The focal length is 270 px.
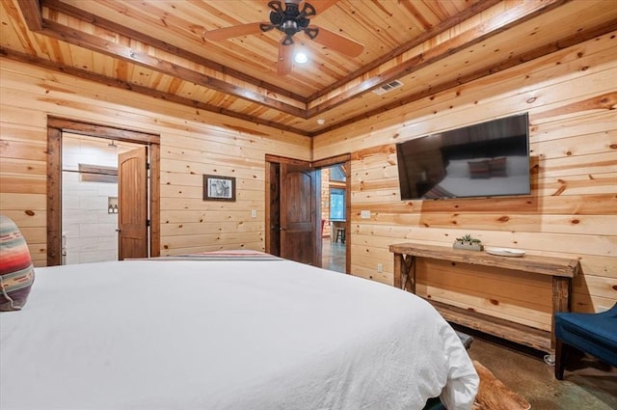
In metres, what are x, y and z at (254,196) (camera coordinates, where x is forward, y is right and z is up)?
(4.06, -0.82, 0.13)

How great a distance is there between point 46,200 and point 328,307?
3.05m

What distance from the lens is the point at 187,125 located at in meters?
3.47

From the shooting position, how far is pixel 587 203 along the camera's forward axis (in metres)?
2.17

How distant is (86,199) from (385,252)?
184 inches

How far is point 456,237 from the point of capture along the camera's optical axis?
2.92 metres

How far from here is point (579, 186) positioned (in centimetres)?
220

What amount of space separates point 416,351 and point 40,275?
76.6 inches

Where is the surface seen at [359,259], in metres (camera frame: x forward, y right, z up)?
(3.94, 0.74, -0.79)

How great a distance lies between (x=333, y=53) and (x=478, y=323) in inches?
116

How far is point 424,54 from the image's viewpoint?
8.36 ft

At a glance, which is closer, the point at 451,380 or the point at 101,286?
the point at 451,380

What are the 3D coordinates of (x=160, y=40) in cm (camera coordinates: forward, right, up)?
(262, -144, 160)

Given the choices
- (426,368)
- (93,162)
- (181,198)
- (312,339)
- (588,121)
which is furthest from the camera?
(93,162)

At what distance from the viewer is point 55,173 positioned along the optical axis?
2.64 meters

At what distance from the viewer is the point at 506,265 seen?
2254mm

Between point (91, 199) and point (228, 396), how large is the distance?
501 centimetres

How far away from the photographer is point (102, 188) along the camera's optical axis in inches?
174

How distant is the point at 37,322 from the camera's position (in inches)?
33.9

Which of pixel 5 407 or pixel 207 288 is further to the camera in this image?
pixel 207 288

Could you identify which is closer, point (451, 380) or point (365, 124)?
point (451, 380)

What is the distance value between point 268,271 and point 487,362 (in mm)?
1984

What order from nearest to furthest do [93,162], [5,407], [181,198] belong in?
[5,407] → [181,198] → [93,162]
